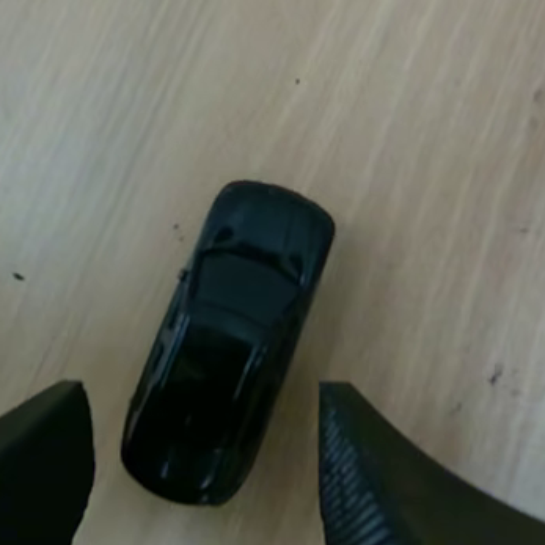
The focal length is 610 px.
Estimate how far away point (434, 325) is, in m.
0.138
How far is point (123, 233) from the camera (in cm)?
14.5
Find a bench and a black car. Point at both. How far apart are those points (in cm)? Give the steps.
Bench: pixel (520, 93), depth: about 14.2 cm
Black car: pixel (230, 330), depth: about 12.1 cm
Gap in the image plane: about 8.5 cm
Depth gap = 14.2 - 12.1 = 2.1 cm
Straight-line distance = sqrt(gap in the image plane^2 + depth gap^2) = sqrt(8.5^2 + 2.1^2) = 8.8 cm
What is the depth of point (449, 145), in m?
0.142
